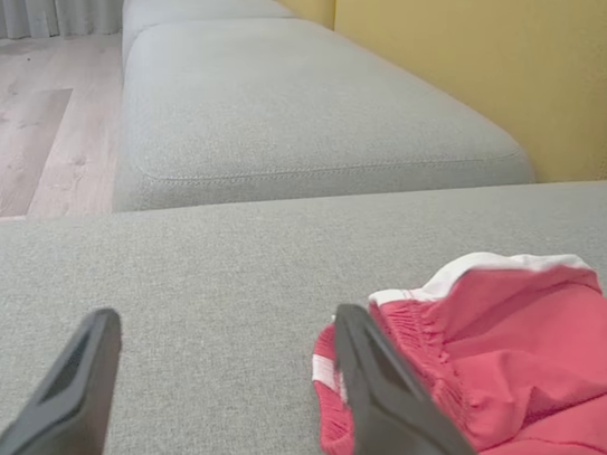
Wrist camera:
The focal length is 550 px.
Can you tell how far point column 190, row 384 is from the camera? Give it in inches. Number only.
11.4
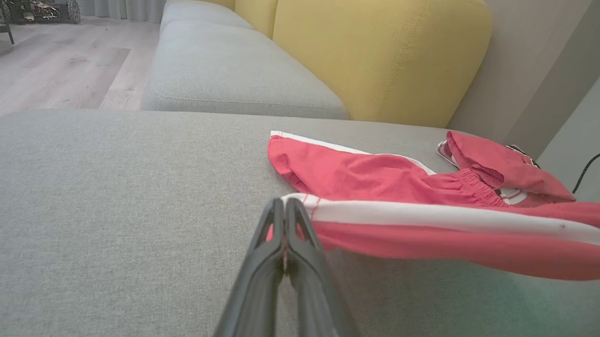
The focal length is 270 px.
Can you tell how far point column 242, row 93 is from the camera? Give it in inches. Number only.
27.0
